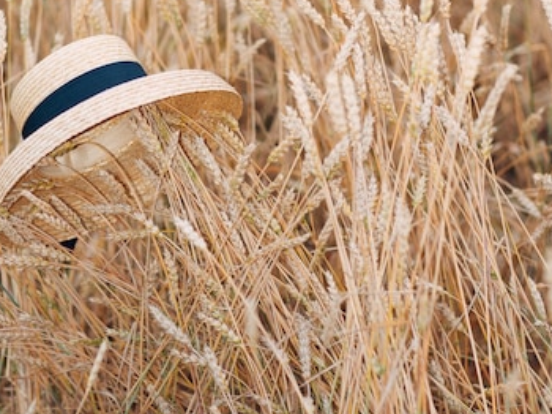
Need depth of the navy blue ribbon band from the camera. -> 2.1 m
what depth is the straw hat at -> 2.0 m
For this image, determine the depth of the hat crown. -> 2.1 m
